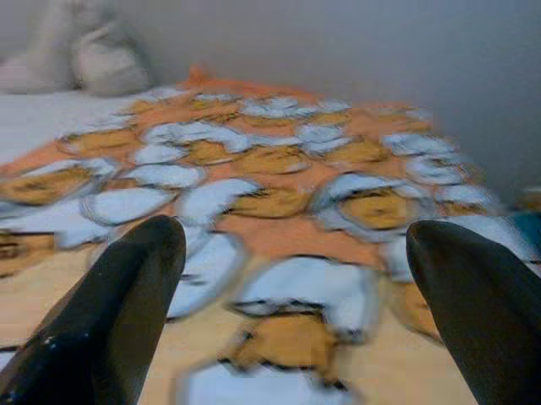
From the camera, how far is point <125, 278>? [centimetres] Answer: 6.7 cm.
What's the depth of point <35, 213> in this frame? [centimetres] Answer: 46.2 cm.
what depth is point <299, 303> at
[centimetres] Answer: 33.1 cm.
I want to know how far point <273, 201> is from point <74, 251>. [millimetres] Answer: 258 mm.
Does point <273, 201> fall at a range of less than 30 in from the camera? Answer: Yes.
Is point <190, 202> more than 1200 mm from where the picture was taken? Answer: No.
